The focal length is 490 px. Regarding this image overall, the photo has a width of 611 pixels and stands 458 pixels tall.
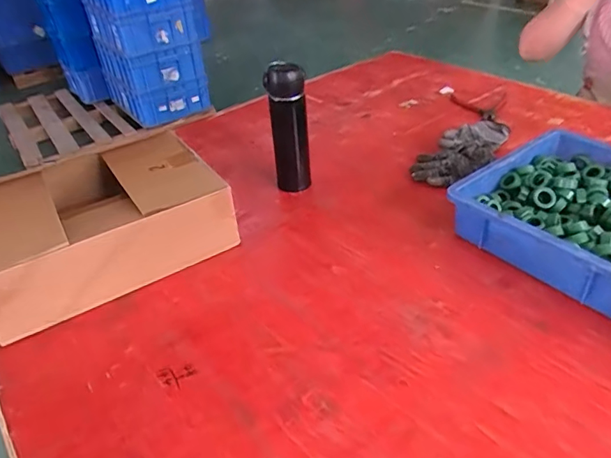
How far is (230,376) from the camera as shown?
1.805 feet

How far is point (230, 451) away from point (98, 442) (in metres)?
0.135

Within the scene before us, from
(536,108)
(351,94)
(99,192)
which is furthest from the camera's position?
(351,94)

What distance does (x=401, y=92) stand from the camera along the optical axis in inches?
46.88

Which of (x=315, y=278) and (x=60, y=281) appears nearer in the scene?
(x=60, y=281)

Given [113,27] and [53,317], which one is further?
[113,27]

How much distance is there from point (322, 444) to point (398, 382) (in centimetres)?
11.0

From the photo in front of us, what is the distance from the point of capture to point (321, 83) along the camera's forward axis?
123.9 centimetres

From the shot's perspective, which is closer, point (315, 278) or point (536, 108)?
point (315, 278)

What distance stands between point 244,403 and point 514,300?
359 millimetres

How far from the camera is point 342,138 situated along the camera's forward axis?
102.8 cm

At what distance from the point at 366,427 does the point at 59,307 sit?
408 millimetres

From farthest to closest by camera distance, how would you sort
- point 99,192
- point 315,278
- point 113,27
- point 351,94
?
point 113,27 > point 351,94 > point 99,192 > point 315,278

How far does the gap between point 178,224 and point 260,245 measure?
135 millimetres

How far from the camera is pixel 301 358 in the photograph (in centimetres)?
56.9

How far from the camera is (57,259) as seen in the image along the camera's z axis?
586 mm

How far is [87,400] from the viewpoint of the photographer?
0.537 m

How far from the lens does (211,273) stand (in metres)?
0.701

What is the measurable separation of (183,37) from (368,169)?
1925 mm

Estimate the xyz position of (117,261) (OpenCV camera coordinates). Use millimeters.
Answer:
(-247, 43, 638)

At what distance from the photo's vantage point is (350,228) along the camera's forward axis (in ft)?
2.504

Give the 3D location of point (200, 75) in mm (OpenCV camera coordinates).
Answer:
(-582, -853, 2707)

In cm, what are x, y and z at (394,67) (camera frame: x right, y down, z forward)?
(23.7, -42.8, 129.2)
